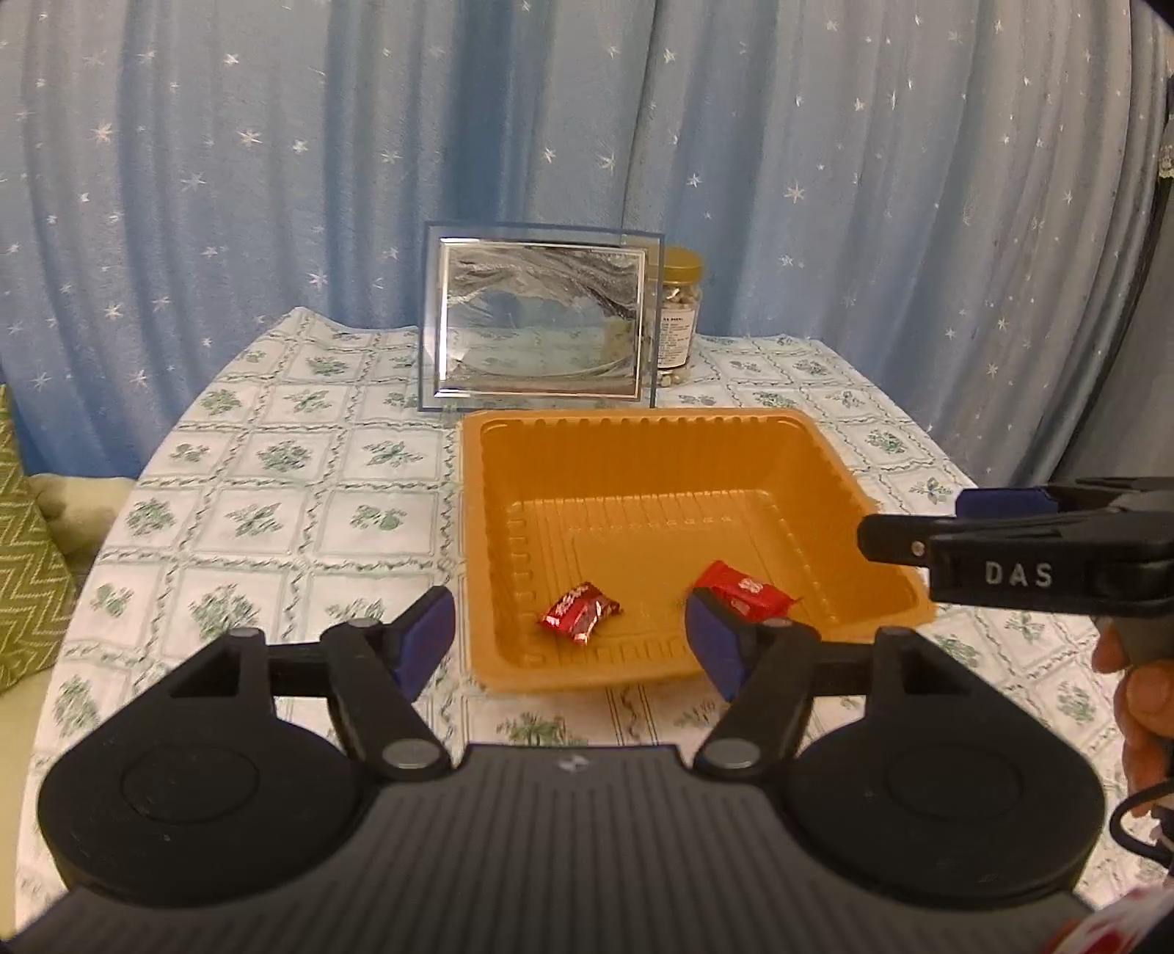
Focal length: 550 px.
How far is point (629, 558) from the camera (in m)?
0.373
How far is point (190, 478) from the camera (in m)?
0.383
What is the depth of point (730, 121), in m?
0.618
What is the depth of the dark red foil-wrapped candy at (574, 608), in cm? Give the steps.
Real size ≈ 2.7 cm
Opposite edges: (562, 596), (594, 629)
Apparent size = √((594 − 562)² + (629 − 596)²) = 46 px
Depth = focal length × real size / apparent size = 550 × 2.7 / 46 = 32.3 cm
